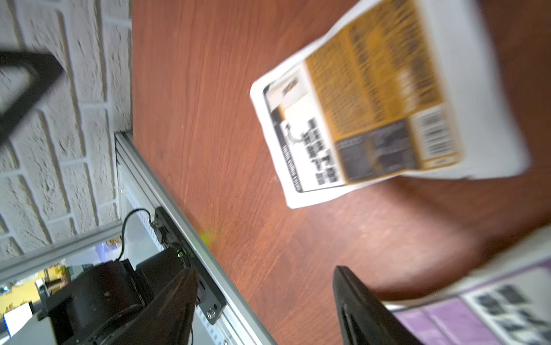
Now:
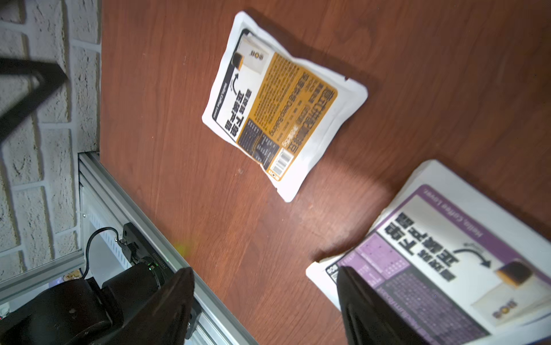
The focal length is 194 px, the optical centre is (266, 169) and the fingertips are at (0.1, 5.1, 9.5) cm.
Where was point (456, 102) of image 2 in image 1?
out of view
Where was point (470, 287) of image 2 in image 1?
out of view
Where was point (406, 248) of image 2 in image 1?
[507, 330]
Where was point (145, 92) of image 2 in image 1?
[175, 77]
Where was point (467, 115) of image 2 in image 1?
out of view
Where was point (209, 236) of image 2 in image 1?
[237, 237]
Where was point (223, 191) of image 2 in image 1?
[255, 196]
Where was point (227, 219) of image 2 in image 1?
[257, 226]
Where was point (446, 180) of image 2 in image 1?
out of view
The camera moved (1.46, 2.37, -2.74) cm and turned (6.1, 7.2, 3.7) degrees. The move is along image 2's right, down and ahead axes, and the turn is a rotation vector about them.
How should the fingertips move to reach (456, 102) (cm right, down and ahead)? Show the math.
Match in image 1: out of view, so can't triangulate
Estimated depth: about 10.7 cm
Right of the camera: about 10.6 cm
Down from the camera: about -3.4 cm
From the fingertips = (right, down, depth) - fingertips = (10.6, -3.4, 10.7) - (0.1, 5.1, 9.5) = (10.5, -8.5, 1.2) cm
Between the fingers? no
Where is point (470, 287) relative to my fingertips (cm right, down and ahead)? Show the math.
Match in image 1: out of view, so can't triangulate
Estimated depth: about 11.4 cm
Right of the camera: about 12.1 cm
Down from the camera: about 6.5 cm
From the fingertips = (right, down, depth) - fingertips = (12.1, 6.5, 11.4) - (0.1, 5.1, 9.5) = (12.0, 1.4, 1.9) cm
Between the fingers? no
